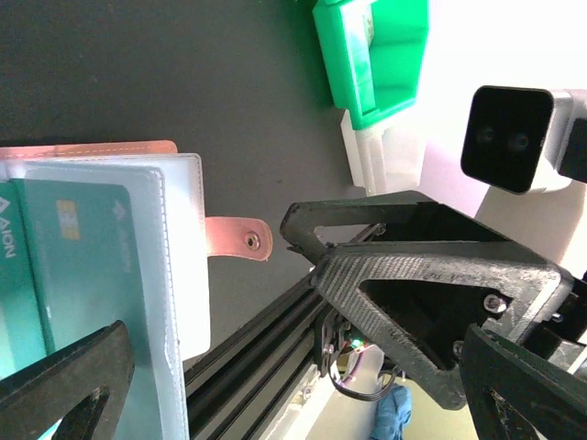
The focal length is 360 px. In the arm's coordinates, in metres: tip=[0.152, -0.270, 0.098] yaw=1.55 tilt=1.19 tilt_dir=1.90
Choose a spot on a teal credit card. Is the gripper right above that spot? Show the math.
Teal credit card: at (69, 266)
Going straight down, the gripper lands at: (71, 298)
Error right in the image ≈ -0.020 m
Error up in the image ≈ 0.021 m
Image right, in the arm's axes = (cos(yaw), sin(yaw)) = (cos(1.55), sin(1.55)) = (0.021, 1.000)
Image up, in the arm's axes = (-sin(yaw), cos(yaw)) = (-1.000, 0.021)
Move = error right * image right + error up * image up = -0.020 * (0.021, 1.000) + 0.021 * (-1.000, 0.021) = (-0.021, -0.020) m
Target = tip + move = (0.152, -0.270) + (-0.021, -0.020) = (0.131, -0.290) m
Distance to move = sqrt((-0.021)^2 + (-0.020)^2) = 0.029 m
Lined up (within 0.02 m)? 0.029 >= 0.02, so no
